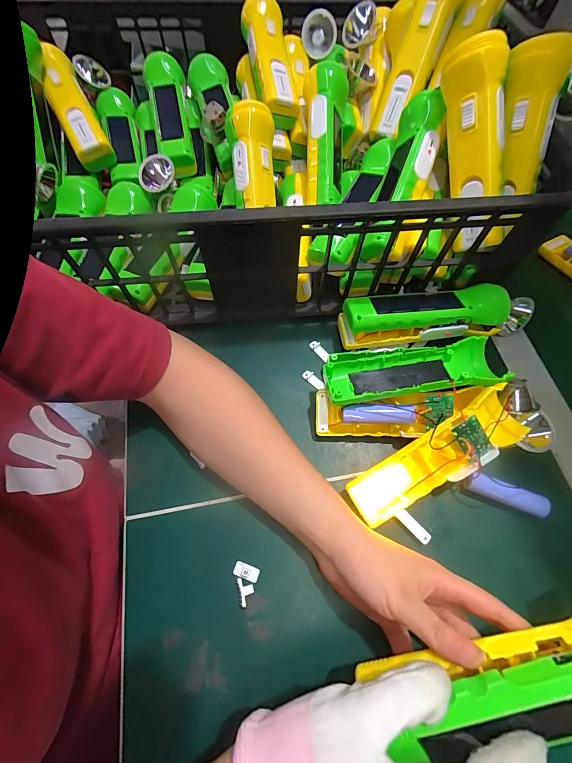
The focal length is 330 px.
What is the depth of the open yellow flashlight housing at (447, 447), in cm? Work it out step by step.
Edge pixels: (357, 509), (509, 412)
Physical size ~ 15.4 cm
Apparent size = sqrt((509 - 357)**2 + (509 - 412)**2) = 180 px
Distance = focal length * physical size / apparent size = 330 * 15.4 / 180 = 28.2 cm
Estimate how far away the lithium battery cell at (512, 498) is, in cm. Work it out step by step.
Edge pixels: (466, 479), (551, 511)
Physical size ~ 8.0 cm
Apparent size = sqrt((551 - 466)**2 + (511 - 479)**2) = 91 px
Distance = focal length * physical size / apparent size = 330 * 8.0 / 91 = 29.0 cm
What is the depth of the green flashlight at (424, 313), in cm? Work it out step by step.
Edge pixels: (338, 326), (534, 306)
Physical size ~ 20.9 cm
Apparent size = sqrt((534 - 338)**2 + (326 - 306)**2) = 197 px
Distance = focal length * physical size / apparent size = 330 * 20.9 / 197 = 35.0 cm
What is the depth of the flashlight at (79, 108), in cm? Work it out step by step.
Edge pixels: (41, 42), (103, 170)
Physical size ~ 17.7 cm
Apparent size = sqrt((103 - 41)**2 + (170 - 42)**2) = 142 px
Distance = focal length * physical size / apparent size = 330 * 17.7 / 142 = 41.1 cm
